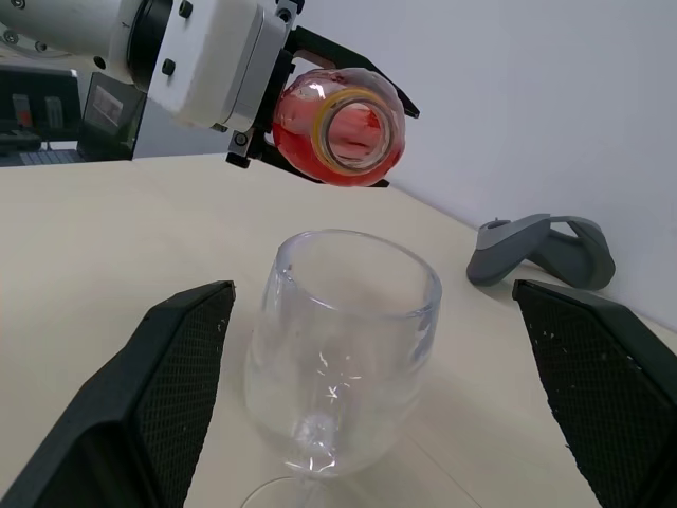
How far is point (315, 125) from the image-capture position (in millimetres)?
161

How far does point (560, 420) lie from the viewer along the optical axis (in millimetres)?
83

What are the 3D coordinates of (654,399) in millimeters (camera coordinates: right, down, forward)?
(47, 21, 60)

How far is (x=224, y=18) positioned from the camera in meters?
0.150

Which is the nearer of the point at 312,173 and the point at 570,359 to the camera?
the point at 570,359

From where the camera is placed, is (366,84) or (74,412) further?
(366,84)

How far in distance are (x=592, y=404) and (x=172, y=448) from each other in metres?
0.072

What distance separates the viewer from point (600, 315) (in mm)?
73

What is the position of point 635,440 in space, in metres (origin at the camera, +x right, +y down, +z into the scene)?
(0.046, 0.029, 0.063)

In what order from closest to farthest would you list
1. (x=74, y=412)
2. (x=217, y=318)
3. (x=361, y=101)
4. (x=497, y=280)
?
(x=74, y=412)
(x=217, y=318)
(x=361, y=101)
(x=497, y=280)

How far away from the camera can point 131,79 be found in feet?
0.657

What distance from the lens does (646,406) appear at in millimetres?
61

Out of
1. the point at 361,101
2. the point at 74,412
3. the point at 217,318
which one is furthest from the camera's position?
the point at 361,101

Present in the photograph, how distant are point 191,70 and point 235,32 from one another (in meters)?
0.022

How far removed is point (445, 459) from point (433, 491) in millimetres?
27

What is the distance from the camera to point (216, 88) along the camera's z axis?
16.2 centimetres

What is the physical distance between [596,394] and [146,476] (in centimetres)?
7.5

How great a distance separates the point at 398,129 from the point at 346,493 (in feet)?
0.662

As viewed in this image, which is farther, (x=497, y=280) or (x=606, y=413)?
(x=497, y=280)

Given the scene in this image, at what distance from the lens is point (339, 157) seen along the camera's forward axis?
0.550 feet

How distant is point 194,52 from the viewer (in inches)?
6.07

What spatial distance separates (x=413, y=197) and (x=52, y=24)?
2.140ft

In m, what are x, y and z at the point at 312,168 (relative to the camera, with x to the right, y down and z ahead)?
(-0.009, -0.036, 0.173)
